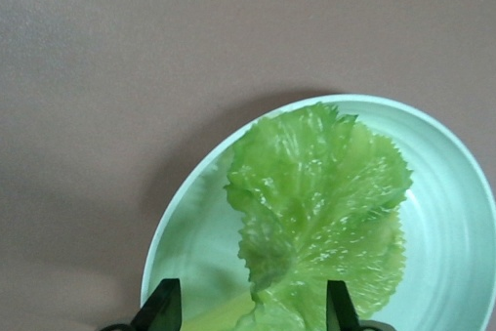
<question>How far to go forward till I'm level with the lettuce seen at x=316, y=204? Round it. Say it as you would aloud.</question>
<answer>Three centimetres</answer>
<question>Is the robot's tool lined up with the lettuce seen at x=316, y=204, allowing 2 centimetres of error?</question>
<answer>No</answer>
